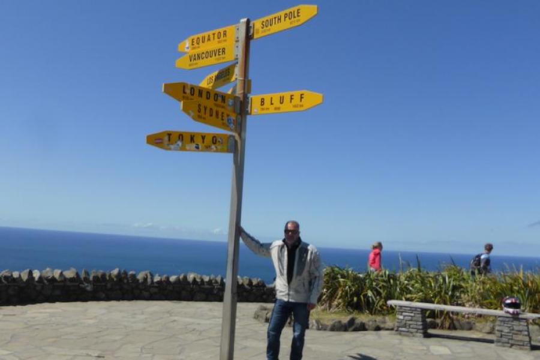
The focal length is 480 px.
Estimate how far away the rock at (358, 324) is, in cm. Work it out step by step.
Endpoints: (347, 329), (366, 329)
Real size ≈ 33.2 cm
Size in the image = 366 - 347 = 19 px
Depth = focal length * real size / size in the image = 480 * 33.2 / 19 = 838.7 cm
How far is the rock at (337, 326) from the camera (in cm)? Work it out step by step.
Endpoints: (328, 328), (346, 328)
Real size ≈ 30.7 cm
Size in the image = 346 - 328 = 18 px
Depth = focal length * real size / size in the image = 480 * 30.7 / 18 = 818.7 cm
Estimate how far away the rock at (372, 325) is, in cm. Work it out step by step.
Endpoints: (364, 325), (380, 325)
Real size ≈ 26.6 cm
Size in the image = 380 - 364 = 16 px
Depth = focal length * real size / size in the image = 480 * 26.6 / 16 = 798.0 cm
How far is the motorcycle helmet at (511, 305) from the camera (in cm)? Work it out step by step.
Endpoints: (502, 305), (521, 305)
Real size ≈ 27.9 cm
Size in the image = 521 - 502 = 19 px
Depth = focal length * real size / size in the image = 480 * 27.9 / 19 = 704.8 cm
